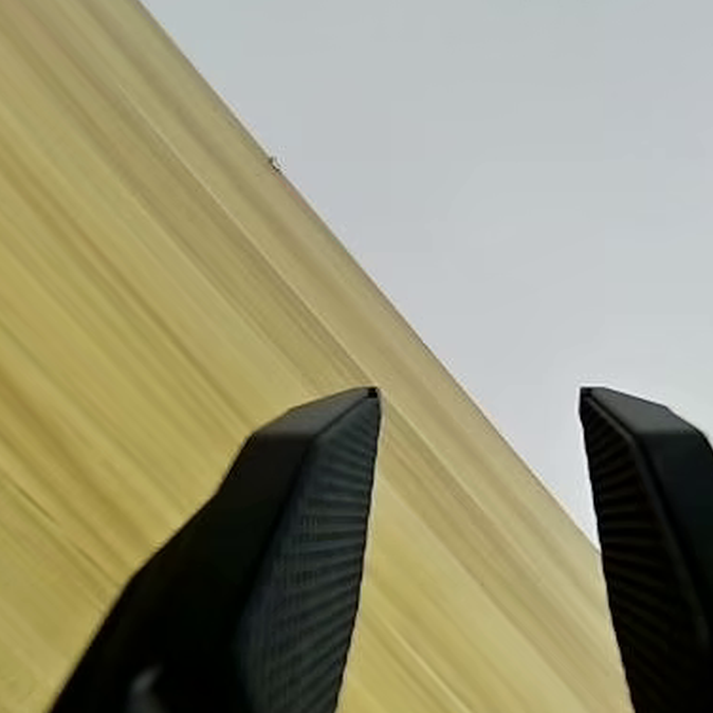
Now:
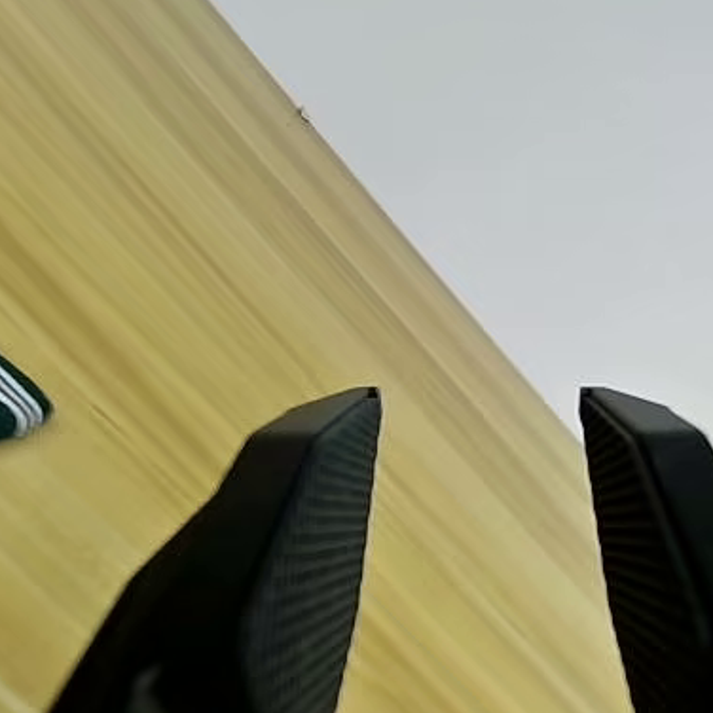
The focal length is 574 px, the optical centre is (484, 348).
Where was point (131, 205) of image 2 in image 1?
[80, 267]
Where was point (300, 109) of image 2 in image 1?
[271, 157]
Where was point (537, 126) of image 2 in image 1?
[505, 180]
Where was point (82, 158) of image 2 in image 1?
[32, 220]
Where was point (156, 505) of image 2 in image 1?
[78, 594]
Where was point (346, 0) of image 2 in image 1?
[319, 56]
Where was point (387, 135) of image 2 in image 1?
[358, 185]
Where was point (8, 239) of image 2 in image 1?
out of view
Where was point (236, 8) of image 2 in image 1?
[210, 59]
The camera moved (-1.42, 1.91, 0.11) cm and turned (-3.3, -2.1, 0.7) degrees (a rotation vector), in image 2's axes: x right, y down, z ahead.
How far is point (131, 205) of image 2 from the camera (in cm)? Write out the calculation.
In image 1: (80, 267)
Lens distortion: small
Without the rotation = (80, 267) rotated by (3.3, 2.1, -0.7) degrees = (106, 240)
Disparity in y = 240 - 205 = 35 px
Pixels from centre = 240 - 348 = -108 px
Depth = (focal length × move down - pixels from centre × move ahead) / disparity = (574 × 1.91 - (-108) × 0.11) / 35 = (1096.34 - (-11.88)) / 35 = 1108.22 / 35 = 31.7 cm
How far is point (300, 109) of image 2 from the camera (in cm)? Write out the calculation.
In image 1: (271, 157)
Lens distortion: small
Without the rotation = (271, 157) rotated by (3.3, 2.1, -0.7) degrees = (288, 125)
Disparity in y = 125 - 109 = 16 px
Pixels from centre = 125 - 348 = -223 px
Depth = (focal length × move down - pixels from centre × move ahead) / disparity = (574 × 1.91 - (-223) × 0.11) / 16 = (1096.34 - (-24.53)) / 16 = 1120.87 / 16 = 70.1 cm
